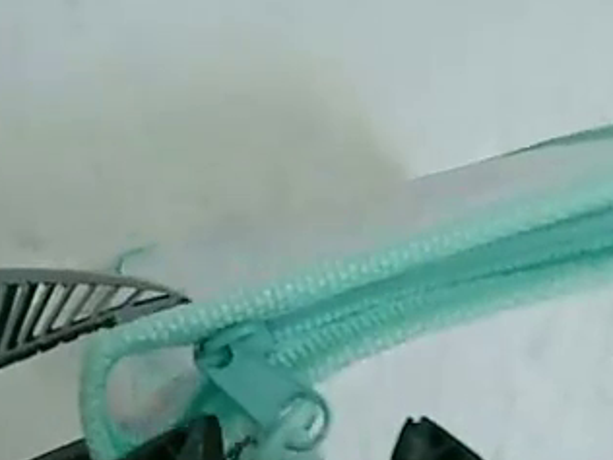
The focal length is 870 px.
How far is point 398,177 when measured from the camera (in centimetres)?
35.8

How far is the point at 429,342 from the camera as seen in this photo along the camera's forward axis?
0.34 meters

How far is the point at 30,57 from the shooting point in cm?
36.7

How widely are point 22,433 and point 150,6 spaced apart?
0.604ft

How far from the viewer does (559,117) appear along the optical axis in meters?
0.37

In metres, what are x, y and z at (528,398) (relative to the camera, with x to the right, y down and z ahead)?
(0.085, 0.064, 0.333)

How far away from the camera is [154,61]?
36.9cm

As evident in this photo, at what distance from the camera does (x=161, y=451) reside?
0.397 ft

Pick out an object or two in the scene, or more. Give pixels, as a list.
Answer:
- pouch (561, 216)

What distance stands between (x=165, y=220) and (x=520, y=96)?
0.15 meters

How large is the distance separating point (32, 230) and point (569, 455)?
0.736ft

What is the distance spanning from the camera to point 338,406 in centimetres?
32.8

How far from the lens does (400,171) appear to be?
14.12 inches

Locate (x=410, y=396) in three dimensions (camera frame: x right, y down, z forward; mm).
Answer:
(40, 64, 331)

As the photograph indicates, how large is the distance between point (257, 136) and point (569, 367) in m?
0.15
